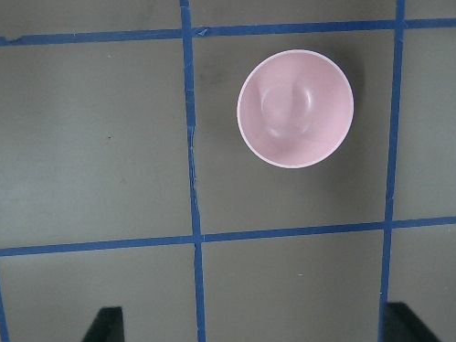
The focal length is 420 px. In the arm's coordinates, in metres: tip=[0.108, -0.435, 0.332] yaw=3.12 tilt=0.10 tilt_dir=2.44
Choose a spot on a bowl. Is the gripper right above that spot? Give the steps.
Bowl: pixel (294, 105)
Going straight down, the gripper lands at: (208, 164)
Error right in the picture ≈ 0.099 m
Error up in the picture ≈ 0.065 m
Picture right, in the arm's axes = (cos(yaw), sin(yaw)) = (cos(3.12), sin(3.12)) = (-1.000, 0.022)
Picture up, in the arm's axes = (-sin(yaw), cos(yaw)) = (-0.022, -1.000)
Move = error right × picture right + error up × picture up = 0.099 × (-1.000, 0.022) + 0.065 × (-0.022, -1.000) = (-0.100, -0.063) m
Target = tip + move = (0.108, -0.435) + (-0.100, -0.063) = (0.008, -0.498) m
Length of the move = √((-0.100)² + (-0.063)²) = 0.118 m
Lined up (within 0.02 m)? 0.118 ≥ 0.02, so no
